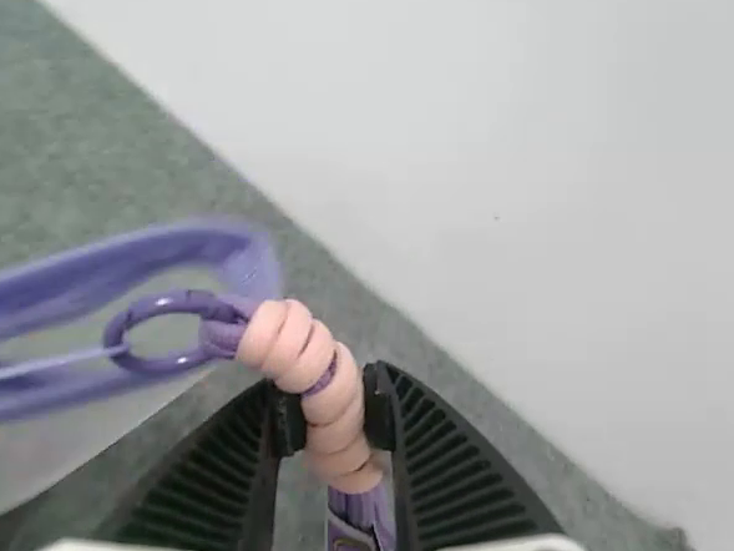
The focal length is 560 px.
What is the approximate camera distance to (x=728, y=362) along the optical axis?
0.44 metres

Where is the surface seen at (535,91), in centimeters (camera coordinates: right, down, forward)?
(11.0, -12.0, 36.7)

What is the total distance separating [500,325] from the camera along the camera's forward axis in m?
0.49

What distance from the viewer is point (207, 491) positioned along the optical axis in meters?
0.09

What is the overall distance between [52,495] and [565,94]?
37.3cm

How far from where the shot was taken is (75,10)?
17.06 inches

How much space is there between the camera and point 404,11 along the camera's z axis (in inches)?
14.34

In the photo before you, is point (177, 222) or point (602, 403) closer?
point (177, 222)

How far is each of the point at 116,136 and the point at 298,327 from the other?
0.37 m

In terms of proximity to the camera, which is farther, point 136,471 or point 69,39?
point 69,39

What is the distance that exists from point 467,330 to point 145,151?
30.6 centimetres

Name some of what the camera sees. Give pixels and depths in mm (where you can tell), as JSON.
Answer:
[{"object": "small purple ring", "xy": [157, 333]}, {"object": "plain white wall", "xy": [530, 170], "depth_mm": 399}]

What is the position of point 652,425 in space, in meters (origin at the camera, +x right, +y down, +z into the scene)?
(0.262, 0.138, 0.511)

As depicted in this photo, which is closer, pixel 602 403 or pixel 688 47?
pixel 688 47

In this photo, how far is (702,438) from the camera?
0.50 meters

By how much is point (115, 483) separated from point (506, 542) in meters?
0.29

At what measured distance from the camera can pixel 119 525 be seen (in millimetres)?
75

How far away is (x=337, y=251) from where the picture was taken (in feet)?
1.63
